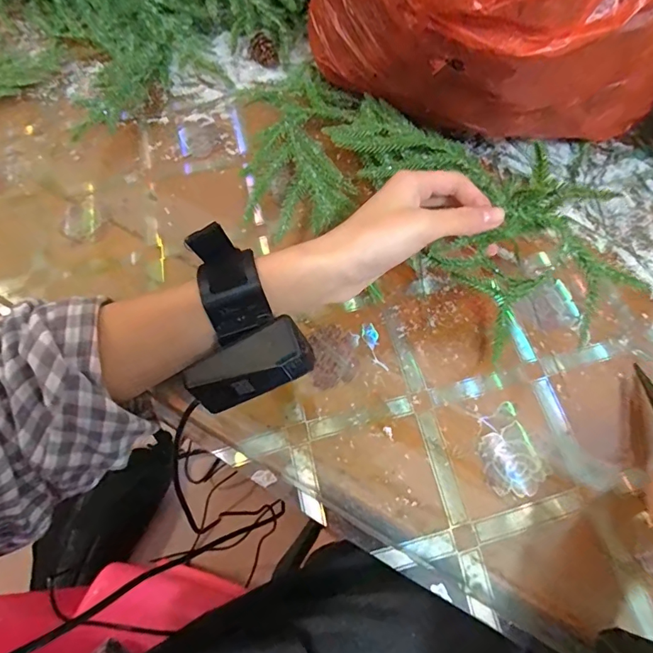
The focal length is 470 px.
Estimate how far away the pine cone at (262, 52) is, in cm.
45.5
